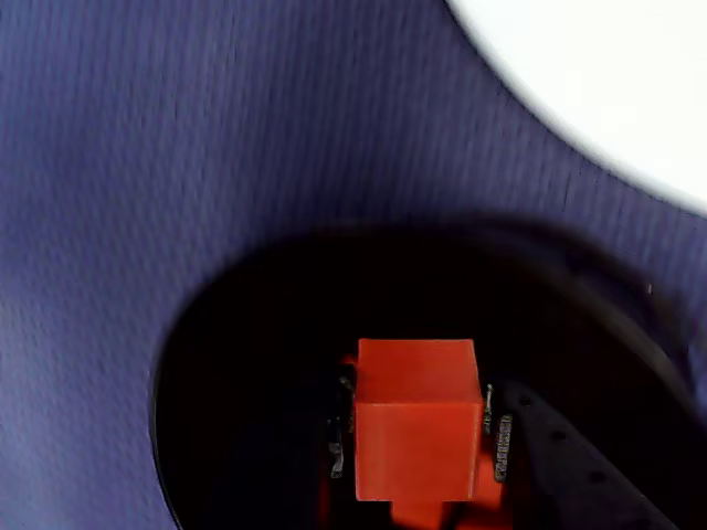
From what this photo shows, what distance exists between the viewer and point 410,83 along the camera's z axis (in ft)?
0.663

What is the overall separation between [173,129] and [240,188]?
0.124 feet

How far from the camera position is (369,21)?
0.197 meters

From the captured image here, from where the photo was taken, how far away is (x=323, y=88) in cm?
20.9

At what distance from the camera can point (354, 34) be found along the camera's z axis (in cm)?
20.0

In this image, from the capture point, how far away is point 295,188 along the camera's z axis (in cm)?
22.1

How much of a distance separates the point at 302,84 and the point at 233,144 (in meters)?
0.035

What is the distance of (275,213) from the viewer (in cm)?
22.5

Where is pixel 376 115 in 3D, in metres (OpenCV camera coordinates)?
(-0.008, -0.051, 0.208)

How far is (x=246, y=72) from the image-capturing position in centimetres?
21.0

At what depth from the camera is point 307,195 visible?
0.222 m

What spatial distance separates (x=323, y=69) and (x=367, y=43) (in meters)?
0.019

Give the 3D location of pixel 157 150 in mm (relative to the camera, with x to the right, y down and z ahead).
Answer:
(-97, -45, 224)

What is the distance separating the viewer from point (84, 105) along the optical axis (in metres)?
0.225

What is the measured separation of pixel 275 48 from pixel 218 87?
0.090ft

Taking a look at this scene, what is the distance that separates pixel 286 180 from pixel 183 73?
0.061 m

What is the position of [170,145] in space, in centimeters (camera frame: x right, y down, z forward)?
(-9.0, -4.6, 22.3)
